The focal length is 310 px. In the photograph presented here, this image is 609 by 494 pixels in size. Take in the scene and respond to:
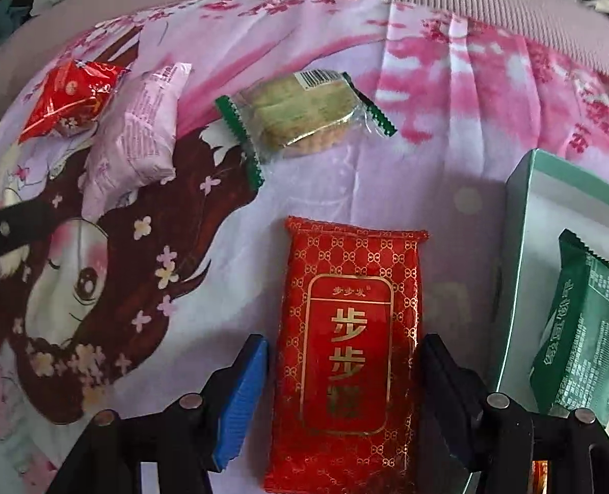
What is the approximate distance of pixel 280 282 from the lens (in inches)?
5.26

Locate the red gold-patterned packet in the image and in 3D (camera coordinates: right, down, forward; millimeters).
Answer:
[347, 357], at (14, 38, 103)

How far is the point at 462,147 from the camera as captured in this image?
0.486 ft

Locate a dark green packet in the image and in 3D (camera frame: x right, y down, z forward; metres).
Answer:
[585,336], at (0.106, 0.034, 0.080)

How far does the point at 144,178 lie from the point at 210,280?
0.061 meters

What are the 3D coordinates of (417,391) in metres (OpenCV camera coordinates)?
(0.039, 0.051, 0.096)

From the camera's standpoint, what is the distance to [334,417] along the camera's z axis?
94mm

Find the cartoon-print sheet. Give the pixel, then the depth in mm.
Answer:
(437,153), 148 mm

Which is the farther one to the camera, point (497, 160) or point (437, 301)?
point (497, 160)

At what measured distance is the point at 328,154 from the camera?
0.505 feet

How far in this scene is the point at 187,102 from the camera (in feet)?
0.599

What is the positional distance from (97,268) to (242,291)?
0.092 m

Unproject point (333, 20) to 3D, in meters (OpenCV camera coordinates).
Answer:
(0.017, -0.183, 0.203)

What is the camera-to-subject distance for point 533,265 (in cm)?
11.9

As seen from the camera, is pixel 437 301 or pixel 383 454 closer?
pixel 383 454

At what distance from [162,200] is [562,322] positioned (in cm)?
20.0

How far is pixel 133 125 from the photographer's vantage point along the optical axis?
5.31 inches

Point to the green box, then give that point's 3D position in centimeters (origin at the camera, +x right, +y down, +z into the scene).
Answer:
[519, 225], at (8.5, -1.0, 10.4)

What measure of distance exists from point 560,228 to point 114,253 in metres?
0.239

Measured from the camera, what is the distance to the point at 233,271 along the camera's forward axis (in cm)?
13.8

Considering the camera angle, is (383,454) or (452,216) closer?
(383,454)
